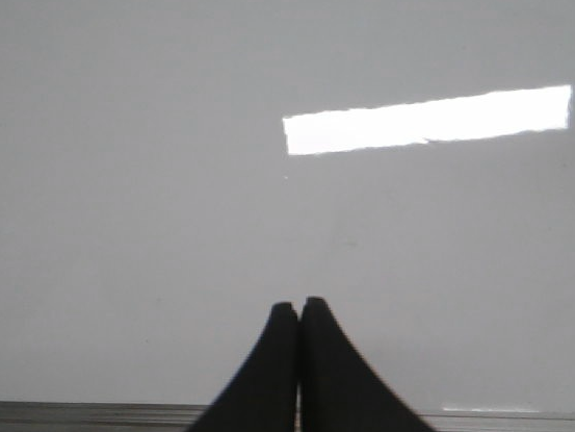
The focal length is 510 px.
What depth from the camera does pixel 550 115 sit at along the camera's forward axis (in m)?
0.28

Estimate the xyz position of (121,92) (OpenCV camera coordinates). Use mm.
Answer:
(-111, -83, 342)

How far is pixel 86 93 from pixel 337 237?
0.20 meters

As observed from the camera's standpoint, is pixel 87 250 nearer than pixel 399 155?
No

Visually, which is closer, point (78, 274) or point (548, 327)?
point (548, 327)

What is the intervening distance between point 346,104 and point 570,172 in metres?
0.13

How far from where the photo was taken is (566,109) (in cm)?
28.4

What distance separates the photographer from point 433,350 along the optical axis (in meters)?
0.27

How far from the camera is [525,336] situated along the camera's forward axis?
0.26 metres

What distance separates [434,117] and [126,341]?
0.726 ft

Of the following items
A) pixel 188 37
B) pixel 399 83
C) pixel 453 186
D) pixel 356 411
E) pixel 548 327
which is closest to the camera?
pixel 356 411

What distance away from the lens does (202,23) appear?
34.2 centimetres

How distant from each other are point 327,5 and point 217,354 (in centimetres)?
22.6

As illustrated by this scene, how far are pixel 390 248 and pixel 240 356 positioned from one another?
10.2 cm

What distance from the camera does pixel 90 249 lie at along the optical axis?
1.042ft

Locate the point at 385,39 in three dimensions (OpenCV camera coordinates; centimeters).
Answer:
(6.1, -11.1, 31.5)

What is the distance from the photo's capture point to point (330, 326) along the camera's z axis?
3.92 inches

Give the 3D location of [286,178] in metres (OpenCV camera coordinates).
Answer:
(-0.001, -0.022, 0.304)

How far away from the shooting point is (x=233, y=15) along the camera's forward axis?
339 millimetres

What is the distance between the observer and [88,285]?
31.2cm

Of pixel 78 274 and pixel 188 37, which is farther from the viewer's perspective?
pixel 188 37

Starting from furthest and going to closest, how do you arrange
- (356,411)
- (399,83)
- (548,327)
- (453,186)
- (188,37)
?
(188,37) > (399,83) > (453,186) > (548,327) > (356,411)

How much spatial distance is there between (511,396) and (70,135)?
0.999ft
